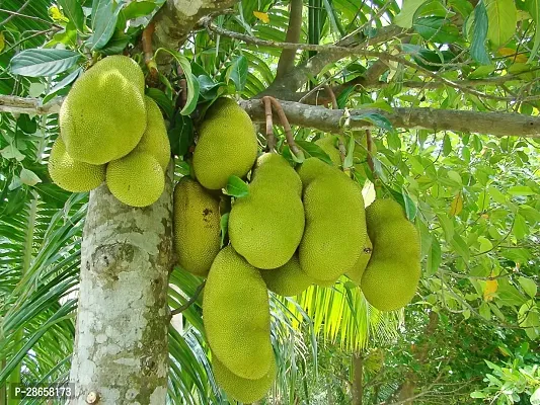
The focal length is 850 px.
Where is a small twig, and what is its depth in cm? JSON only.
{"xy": [286, 127], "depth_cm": 235.2}
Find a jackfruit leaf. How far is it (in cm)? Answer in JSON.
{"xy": [43, 62], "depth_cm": 207.8}
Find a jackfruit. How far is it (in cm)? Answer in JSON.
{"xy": [237, 316], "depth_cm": 212.7}
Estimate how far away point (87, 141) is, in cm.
193.6
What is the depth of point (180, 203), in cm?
221.3
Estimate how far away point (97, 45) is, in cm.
203.8
